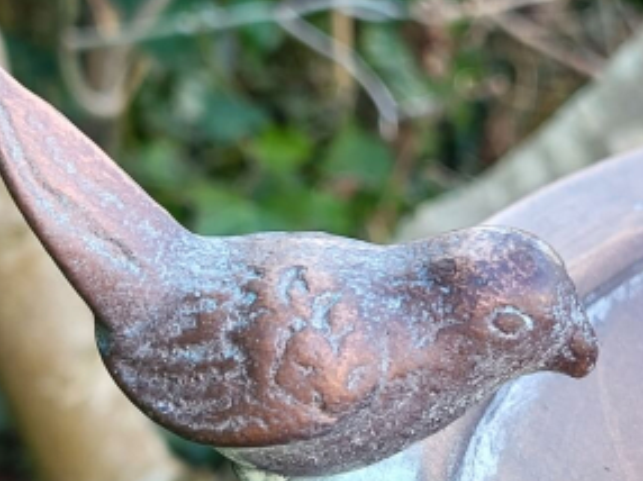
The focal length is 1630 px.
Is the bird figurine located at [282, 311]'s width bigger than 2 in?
Nope
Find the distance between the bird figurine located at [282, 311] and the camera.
Maybe 221 mm.
